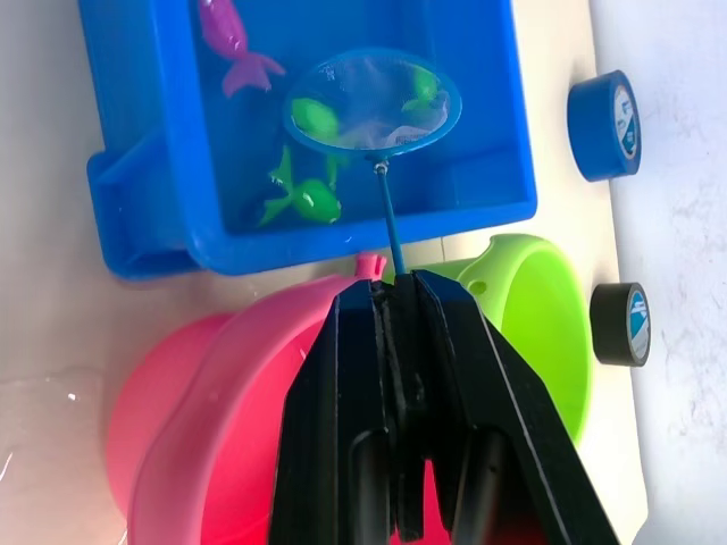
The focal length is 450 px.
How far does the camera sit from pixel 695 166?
0.542 m

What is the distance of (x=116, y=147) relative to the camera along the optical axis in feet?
0.531

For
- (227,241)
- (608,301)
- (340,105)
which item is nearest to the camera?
(227,241)

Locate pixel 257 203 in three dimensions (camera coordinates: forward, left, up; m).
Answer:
(0.195, 0.047, 0.028)

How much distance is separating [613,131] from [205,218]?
480mm

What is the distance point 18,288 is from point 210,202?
0.085 metres

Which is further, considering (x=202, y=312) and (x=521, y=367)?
(x=202, y=312)

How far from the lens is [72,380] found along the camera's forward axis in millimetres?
157

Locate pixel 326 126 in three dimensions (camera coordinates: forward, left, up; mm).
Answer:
(183, 15, 58)

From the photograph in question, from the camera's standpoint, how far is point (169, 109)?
0.109 metres

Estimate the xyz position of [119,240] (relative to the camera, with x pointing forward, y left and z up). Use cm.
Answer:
(16.8, 9.3, 1.0)

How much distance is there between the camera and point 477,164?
0.824 feet

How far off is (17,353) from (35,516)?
55 mm

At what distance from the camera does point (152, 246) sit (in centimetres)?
16.2

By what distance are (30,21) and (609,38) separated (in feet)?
2.083

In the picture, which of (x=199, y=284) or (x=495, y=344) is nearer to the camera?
(x=495, y=344)

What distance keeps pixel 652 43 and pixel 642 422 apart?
0.488 meters

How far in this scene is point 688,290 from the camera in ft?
1.949

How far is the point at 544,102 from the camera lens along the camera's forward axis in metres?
0.439

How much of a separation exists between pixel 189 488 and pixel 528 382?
82 millimetres

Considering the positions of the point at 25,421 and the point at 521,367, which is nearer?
the point at 521,367

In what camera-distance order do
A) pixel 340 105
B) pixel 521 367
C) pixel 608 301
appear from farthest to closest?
pixel 608 301 → pixel 340 105 → pixel 521 367

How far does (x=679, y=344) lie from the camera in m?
0.618
